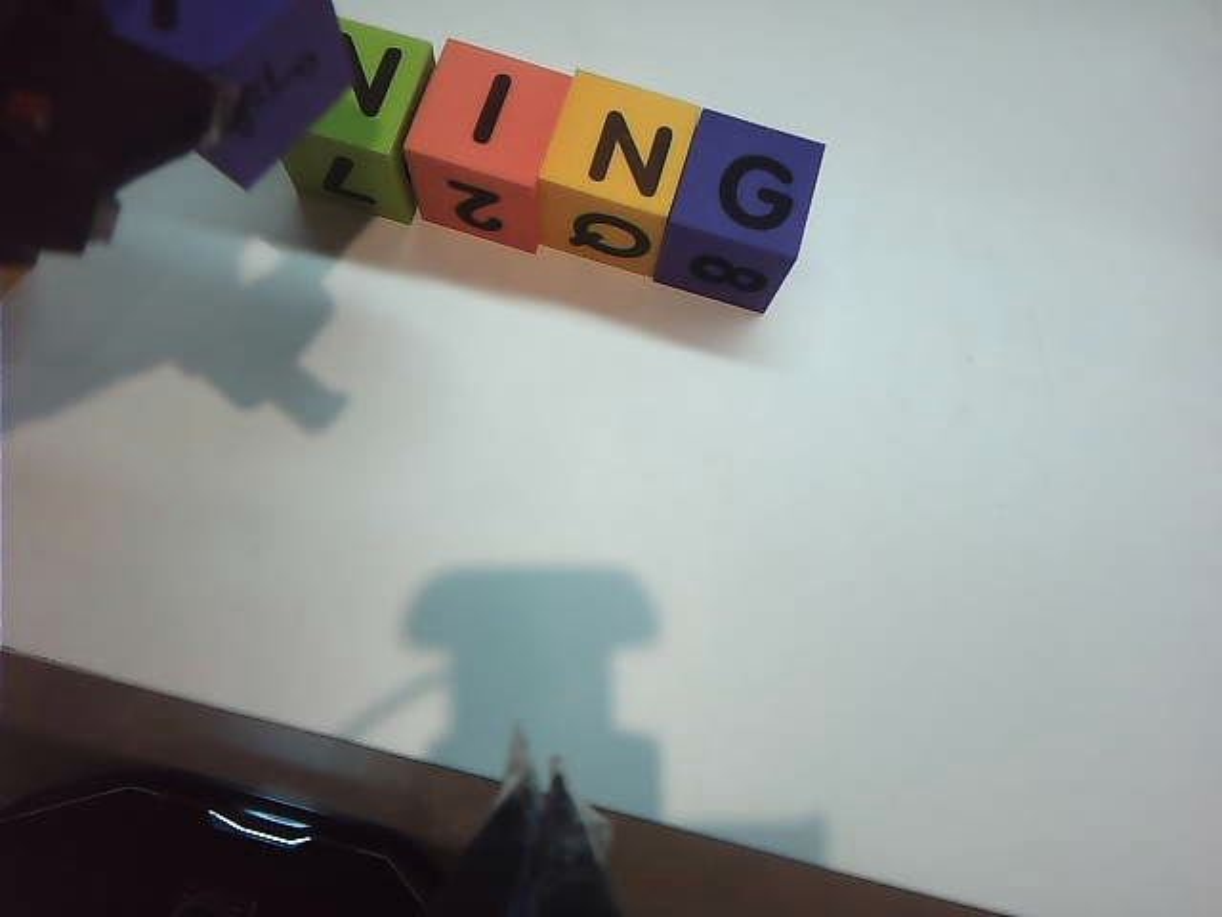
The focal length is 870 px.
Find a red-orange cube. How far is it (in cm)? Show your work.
Location: (478, 142)
Endpoints: (460, 230), (512, 58)
Span in the image = √((512 − 460)² + (230 − 58)²) = 180 px
Real span ≈ 7.0 cm
Distance from the camera = focal length × real span / span in the image = 870 × 7.0 / 180 = 33.8 cm
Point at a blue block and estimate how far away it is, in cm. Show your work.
Location: (736, 228)
Endpoints: (715, 297), (766, 128)
Span in the image = √((766 − 715)² + (297 − 128)²) = 177 px
Real span ≈ 6.9 cm
Distance from the camera = focal length × real span / span in the image = 870 × 6.9 / 177 = 33.9 cm
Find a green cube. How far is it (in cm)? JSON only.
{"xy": [350, 157], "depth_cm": 33.0}
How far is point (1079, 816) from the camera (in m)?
0.34
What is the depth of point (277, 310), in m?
0.36
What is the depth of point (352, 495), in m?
0.34
